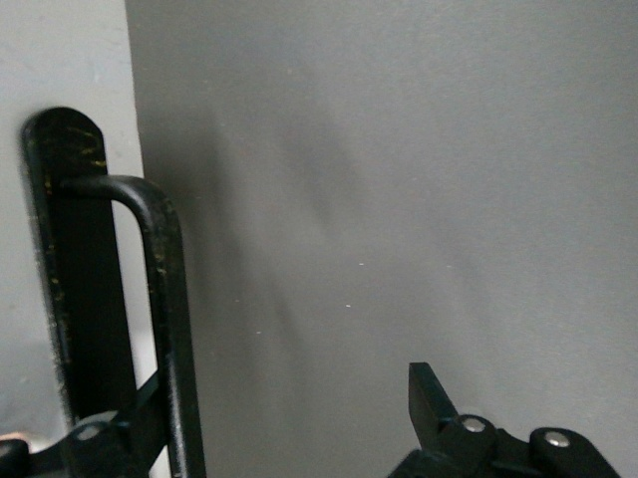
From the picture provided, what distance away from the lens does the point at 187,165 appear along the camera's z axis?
281mm

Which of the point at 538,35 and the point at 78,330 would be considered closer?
the point at 78,330

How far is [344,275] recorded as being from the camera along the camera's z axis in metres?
0.274

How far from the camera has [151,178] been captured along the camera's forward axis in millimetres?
290

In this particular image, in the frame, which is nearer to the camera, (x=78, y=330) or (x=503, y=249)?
(x=78, y=330)

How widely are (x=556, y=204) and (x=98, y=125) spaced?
248 millimetres

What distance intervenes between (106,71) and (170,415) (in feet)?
0.409

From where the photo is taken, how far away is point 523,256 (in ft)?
0.811

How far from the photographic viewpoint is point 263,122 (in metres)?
0.264

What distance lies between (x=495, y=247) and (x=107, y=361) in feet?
0.736

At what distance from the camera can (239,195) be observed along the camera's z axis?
278 millimetres

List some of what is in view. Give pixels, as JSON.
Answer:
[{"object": "black wire handle", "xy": [164, 298]}]

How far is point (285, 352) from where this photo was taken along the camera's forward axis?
0.295 meters

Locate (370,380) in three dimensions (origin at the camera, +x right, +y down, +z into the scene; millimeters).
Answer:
(36, 102, 286)

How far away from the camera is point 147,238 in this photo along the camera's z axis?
0.377 ft

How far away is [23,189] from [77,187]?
1.6 centimetres

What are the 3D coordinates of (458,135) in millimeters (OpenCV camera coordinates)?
(85, -67, 241)

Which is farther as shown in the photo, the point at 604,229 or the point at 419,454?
the point at 604,229
